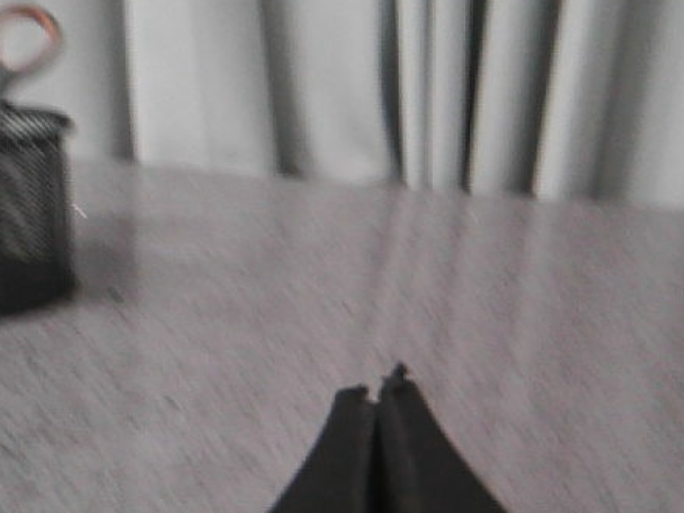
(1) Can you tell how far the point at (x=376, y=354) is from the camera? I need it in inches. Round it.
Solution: Approximately 15 in.
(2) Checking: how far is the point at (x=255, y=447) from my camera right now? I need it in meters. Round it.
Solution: Approximately 0.31 m.
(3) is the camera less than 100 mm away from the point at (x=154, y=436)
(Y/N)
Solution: N
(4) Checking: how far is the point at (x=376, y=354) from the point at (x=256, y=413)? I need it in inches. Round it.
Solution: Looks like 3 in.
